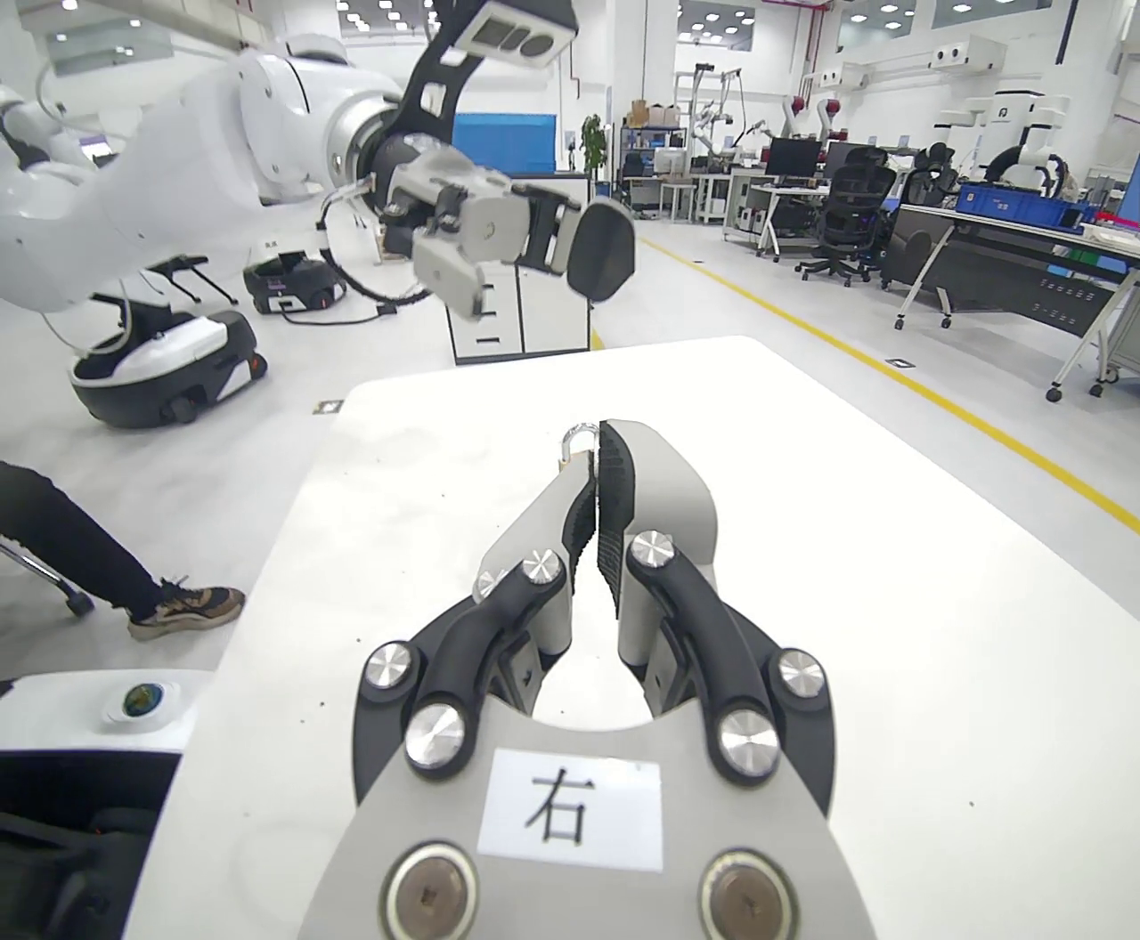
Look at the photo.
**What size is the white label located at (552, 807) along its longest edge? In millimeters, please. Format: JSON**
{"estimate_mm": 21}

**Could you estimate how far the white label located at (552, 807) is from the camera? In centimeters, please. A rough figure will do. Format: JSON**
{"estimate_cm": 5}

